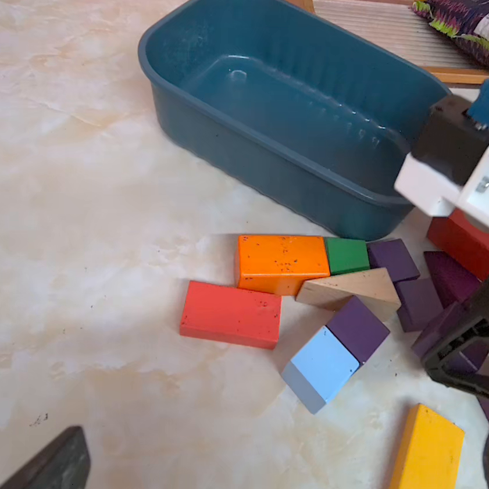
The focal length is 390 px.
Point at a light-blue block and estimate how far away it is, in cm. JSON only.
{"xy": [321, 367], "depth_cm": 21.8}
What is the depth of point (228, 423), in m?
0.220
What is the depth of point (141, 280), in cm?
25.6
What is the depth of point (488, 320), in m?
0.171
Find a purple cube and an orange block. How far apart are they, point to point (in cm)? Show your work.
Purple cube: at (356, 325), depth ≈ 23.7 cm
Orange block: at (278, 260), depth ≈ 25.1 cm
Difference in the image plane ≈ 5.9 cm
Depth difference = 25.1 - 23.7 = 1.4 cm
Distance = sqrt(difference in the image plane^2 + depth difference^2) = sqrt(5.9^2 + 1.4^2) = 6.1 cm
